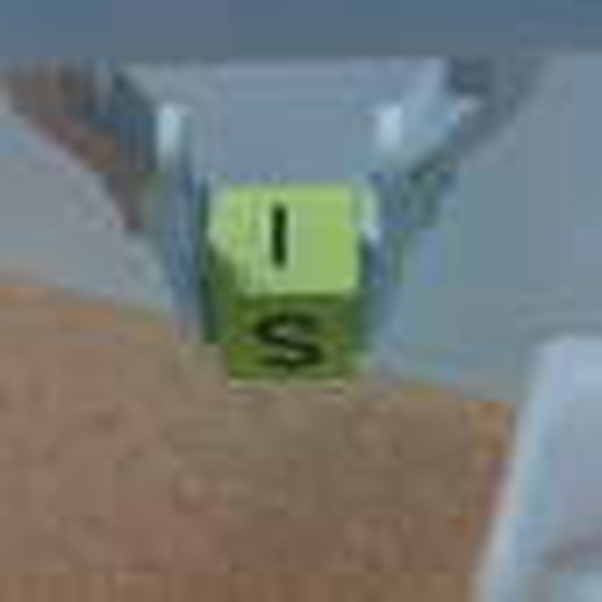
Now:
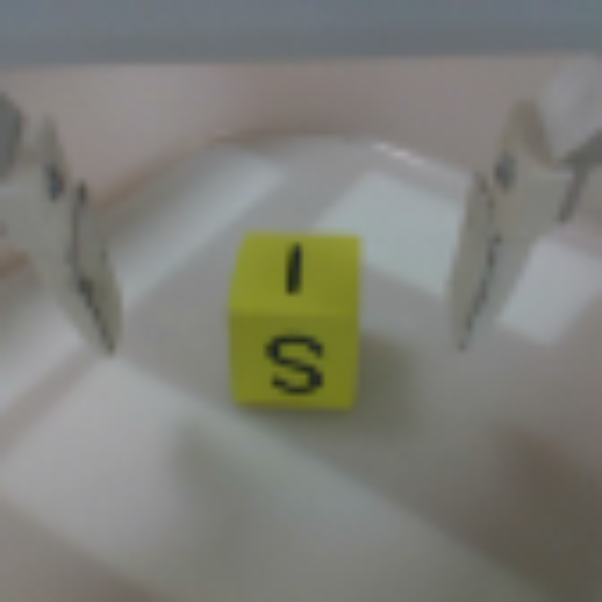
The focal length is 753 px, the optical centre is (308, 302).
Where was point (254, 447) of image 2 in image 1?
out of view
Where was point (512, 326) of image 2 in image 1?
out of view
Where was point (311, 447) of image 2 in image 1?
out of view
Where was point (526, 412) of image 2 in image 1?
out of view
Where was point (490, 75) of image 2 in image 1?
out of view
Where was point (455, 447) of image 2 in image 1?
out of view
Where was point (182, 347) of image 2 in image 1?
out of view
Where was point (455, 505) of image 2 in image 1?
out of view
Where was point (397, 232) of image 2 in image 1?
out of view
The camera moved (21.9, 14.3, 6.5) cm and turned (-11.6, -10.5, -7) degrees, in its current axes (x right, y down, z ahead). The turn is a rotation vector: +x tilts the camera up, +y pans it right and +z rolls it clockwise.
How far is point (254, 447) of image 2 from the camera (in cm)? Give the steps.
Match in image 1: out of view, so can't triangulate
Depth ~ 19.2 cm
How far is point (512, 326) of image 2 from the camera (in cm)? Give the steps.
Match in image 1: out of view, so can't triangulate
Depth ~ 22.6 cm
